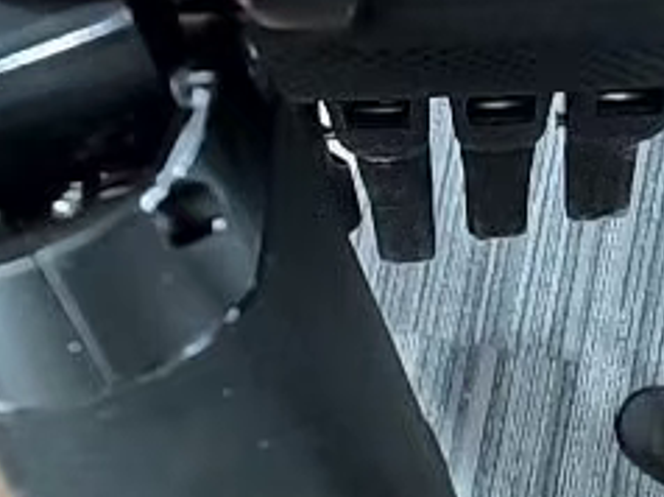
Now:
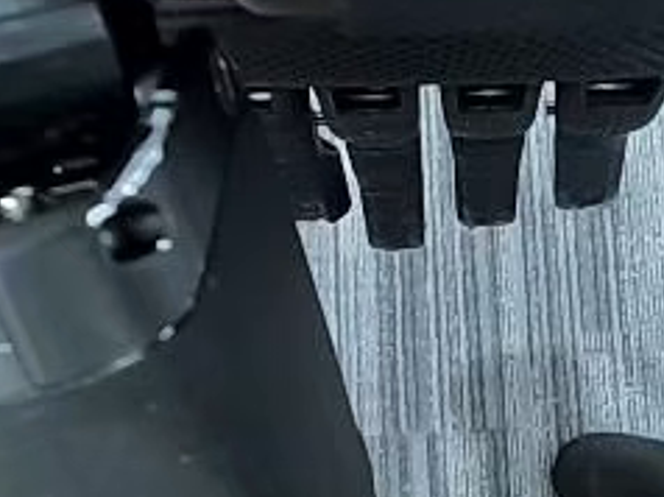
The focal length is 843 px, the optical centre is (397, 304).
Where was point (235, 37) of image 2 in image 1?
on the gripper
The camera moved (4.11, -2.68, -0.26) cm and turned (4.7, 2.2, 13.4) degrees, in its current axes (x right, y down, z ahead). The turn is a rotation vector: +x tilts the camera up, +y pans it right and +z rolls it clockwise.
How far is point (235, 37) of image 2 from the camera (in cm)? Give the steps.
Match in image 1: it moves with the camera, so can't triangulate
Depth by eye: about 7.3 cm
